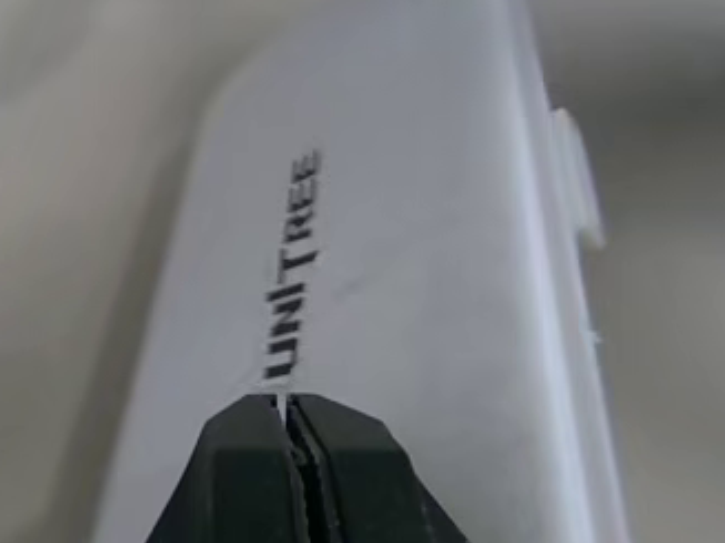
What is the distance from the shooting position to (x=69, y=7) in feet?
0.906

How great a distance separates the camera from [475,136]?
0.141 meters

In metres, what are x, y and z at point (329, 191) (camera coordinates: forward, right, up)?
(0.152, -0.006, 0.013)

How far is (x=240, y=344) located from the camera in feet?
0.449

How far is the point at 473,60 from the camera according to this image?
15.4 cm

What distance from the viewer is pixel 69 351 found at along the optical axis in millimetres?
178

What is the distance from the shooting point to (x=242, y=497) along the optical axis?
0.226 ft

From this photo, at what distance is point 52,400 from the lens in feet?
0.556

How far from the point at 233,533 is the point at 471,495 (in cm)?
4.0

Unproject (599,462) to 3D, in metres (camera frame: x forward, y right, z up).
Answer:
(0.100, 0.026, -0.021)

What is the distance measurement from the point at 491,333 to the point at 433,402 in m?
0.011

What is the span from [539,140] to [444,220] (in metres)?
0.020

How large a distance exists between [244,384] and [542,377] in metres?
0.045

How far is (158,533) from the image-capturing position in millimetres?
68

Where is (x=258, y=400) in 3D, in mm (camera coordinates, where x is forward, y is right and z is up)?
(90, -11, -13)

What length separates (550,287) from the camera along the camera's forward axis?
116 mm
